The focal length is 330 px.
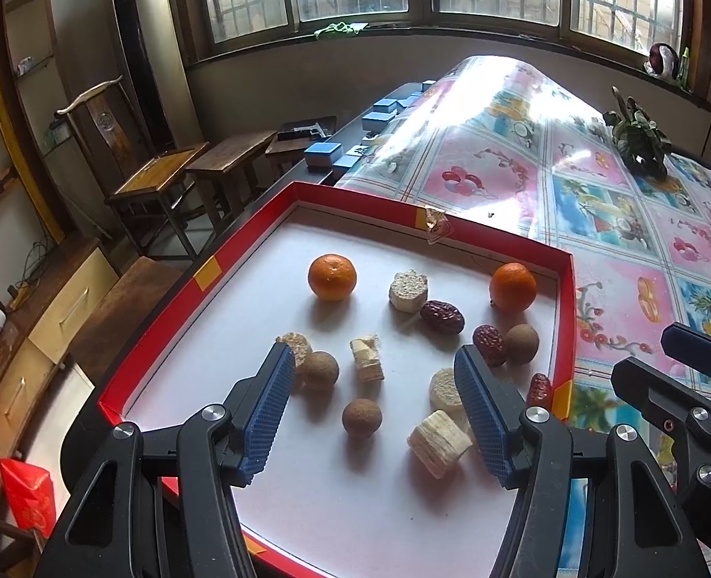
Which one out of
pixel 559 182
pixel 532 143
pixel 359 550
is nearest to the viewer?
pixel 359 550

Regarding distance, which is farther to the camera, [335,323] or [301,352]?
[335,323]

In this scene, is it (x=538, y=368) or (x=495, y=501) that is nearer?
(x=495, y=501)

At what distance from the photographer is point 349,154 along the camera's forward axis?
0.381m

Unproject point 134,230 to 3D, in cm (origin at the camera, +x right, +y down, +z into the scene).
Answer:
(-107.1, -26.4, 128.7)

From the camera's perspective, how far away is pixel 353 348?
18.3 centimetres

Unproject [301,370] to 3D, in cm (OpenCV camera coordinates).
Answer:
(-3.2, 4.8, 18.7)

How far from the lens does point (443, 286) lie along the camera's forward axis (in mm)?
237

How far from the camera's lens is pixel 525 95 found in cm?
40.8

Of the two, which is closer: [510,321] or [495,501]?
[495,501]

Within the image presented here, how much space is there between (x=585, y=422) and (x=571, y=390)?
0.130ft

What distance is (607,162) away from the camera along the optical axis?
365mm

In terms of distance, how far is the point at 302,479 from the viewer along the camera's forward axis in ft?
0.514

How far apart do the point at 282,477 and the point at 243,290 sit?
147mm

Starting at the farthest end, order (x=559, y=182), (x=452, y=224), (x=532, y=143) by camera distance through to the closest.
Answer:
1. (x=532, y=143)
2. (x=559, y=182)
3. (x=452, y=224)

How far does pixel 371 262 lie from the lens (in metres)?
0.259

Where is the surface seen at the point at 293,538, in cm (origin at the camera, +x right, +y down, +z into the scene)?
(-3.5, 13.4, 13.5)

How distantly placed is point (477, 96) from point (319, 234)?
0.334 meters

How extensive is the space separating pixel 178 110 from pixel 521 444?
1.918m

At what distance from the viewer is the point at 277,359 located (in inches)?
4.28

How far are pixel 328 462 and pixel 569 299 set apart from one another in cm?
19.2

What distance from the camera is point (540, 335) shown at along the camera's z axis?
202mm

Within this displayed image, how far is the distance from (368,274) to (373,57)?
1299mm
